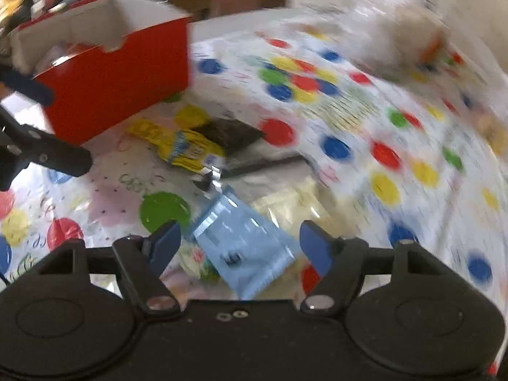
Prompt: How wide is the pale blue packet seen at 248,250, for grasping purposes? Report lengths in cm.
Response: Maybe 5 cm.

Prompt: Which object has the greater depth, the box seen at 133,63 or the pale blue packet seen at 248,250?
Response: The box is further.

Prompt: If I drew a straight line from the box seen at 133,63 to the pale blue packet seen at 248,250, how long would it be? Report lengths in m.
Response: Close to 0.24 m.

